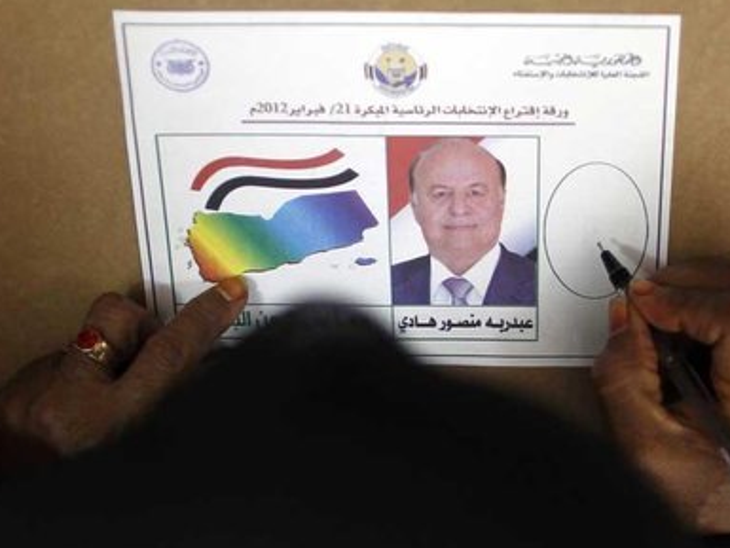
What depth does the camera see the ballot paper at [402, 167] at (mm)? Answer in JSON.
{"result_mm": 517}

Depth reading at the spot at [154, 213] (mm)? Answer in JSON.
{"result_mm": 526}

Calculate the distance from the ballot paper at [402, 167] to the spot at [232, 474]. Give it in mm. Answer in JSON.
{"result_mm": 197}

